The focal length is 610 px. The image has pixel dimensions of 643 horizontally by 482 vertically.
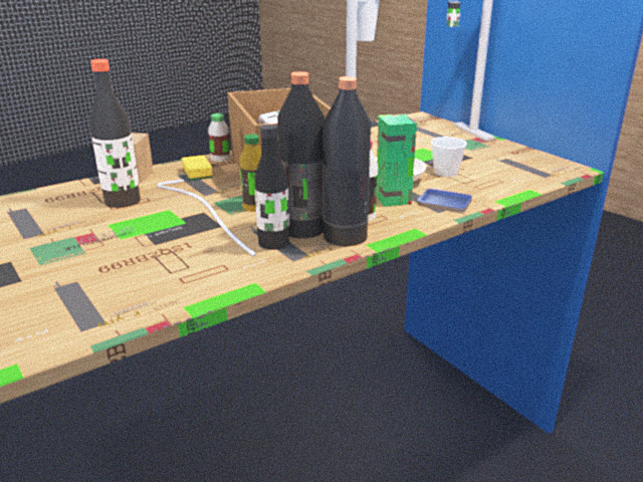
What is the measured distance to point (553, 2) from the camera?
1.53 meters

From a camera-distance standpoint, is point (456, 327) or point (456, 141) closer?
point (456, 141)

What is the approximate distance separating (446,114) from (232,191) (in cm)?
85.7

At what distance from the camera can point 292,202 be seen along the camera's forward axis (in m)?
1.17

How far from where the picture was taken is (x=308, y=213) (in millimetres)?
1183

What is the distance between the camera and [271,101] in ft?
5.23

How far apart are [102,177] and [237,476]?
3.268 ft

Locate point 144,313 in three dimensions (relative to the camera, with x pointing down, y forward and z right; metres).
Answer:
(0.114, 0.977, -0.277)

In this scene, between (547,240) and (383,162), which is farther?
(547,240)

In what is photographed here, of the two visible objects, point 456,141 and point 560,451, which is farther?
point 560,451

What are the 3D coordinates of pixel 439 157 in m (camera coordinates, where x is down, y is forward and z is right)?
(-0.206, 1.484, 0.290)

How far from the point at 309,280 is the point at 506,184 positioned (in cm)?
64.0

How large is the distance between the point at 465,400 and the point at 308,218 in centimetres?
120.4

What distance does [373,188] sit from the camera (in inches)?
49.08

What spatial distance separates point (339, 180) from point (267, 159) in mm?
134

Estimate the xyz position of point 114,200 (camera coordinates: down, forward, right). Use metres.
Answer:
(-0.087, 1.330, -0.441)

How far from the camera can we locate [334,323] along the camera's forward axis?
98.80 inches

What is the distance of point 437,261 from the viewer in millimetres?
2178

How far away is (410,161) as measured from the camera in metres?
1.30

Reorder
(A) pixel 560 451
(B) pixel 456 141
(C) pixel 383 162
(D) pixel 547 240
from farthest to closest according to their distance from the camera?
1. (A) pixel 560 451
2. (D) pixel 547 240
3. (B) pixel 456 141
4. (C) pixel 383 162

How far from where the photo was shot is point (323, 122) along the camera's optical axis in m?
1.13

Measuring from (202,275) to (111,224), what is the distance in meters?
0.30

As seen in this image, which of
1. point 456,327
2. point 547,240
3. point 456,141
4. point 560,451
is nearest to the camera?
point 456,141
